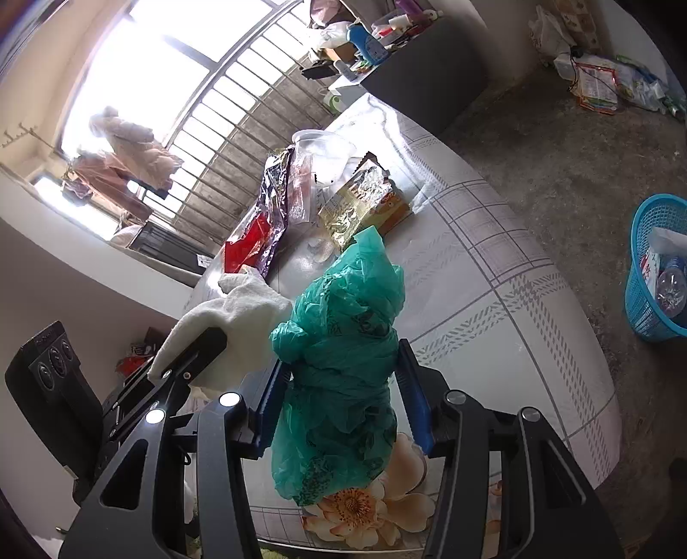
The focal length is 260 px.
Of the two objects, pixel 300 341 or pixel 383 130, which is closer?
pixel 300 341

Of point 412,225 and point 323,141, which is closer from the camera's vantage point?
point 412,225

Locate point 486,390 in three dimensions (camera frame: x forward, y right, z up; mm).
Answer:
(124, 81, -59)

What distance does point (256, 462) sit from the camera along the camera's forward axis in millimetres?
225

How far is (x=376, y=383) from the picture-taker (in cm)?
9.9

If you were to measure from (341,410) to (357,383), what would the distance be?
12 millimetres

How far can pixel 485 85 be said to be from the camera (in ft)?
2.763

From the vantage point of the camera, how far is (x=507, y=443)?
0.059 metres

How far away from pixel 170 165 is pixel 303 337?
1996 mm

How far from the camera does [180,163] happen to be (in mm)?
1519

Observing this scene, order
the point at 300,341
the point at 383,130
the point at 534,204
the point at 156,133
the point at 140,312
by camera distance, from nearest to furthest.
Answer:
the point at 300,341
the point at 383,130
the point at 534,204
the point at 140,312
the point at 156,133

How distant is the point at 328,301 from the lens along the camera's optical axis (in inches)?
3.85

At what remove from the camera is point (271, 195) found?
384mm

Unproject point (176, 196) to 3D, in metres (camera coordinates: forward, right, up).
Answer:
(2.116, -1.618, 0.858)

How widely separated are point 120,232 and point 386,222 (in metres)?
2.580

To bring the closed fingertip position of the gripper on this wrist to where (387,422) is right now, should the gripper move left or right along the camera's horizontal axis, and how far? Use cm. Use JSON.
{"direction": "right", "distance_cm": 1.8}

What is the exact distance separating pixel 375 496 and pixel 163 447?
144mm

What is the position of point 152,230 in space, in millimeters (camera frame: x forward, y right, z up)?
(1572, -1413, 401)

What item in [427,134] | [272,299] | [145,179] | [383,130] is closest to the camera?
[272,299]

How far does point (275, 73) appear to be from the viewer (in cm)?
162.8

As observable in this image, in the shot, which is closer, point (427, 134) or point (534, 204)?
point (427, 134)

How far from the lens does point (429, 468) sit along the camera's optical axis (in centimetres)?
12.2

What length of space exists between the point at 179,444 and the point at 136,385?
137mm

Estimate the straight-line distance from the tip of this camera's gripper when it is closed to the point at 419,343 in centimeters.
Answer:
6.3

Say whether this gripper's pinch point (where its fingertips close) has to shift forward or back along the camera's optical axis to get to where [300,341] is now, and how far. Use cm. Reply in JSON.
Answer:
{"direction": "back", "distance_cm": 3.1}

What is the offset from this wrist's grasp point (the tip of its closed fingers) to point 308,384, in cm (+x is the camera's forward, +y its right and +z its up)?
(-3.2, -1.4, -0.2)

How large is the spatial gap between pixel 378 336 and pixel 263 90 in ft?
7.882
